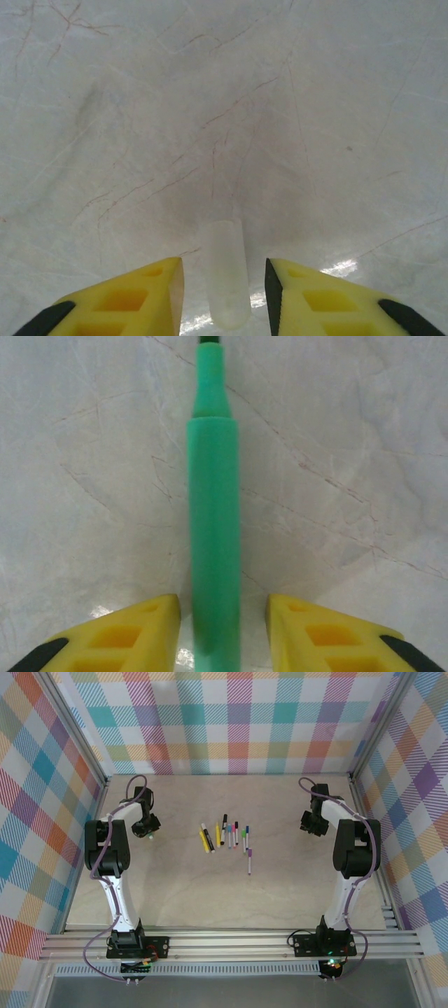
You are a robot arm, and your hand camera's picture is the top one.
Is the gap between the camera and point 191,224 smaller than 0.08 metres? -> No.
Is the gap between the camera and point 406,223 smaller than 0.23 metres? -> Yes.
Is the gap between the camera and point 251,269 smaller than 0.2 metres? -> Yes.
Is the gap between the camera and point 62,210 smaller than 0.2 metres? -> Yes.
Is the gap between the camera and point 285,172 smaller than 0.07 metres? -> No.
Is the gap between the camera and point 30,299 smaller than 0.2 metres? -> Yes.
